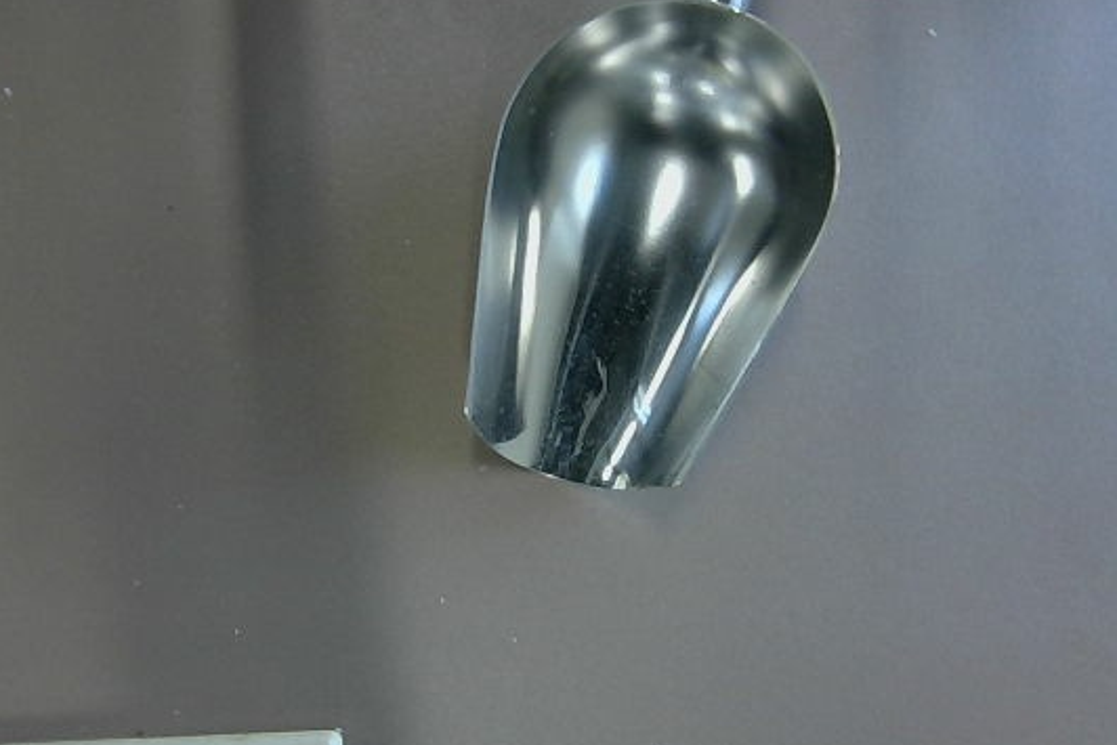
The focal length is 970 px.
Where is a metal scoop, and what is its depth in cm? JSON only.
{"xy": [666, 158], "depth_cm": 29.1}
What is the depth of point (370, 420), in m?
0.318
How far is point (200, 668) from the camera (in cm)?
31.7
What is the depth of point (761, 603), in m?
0.318
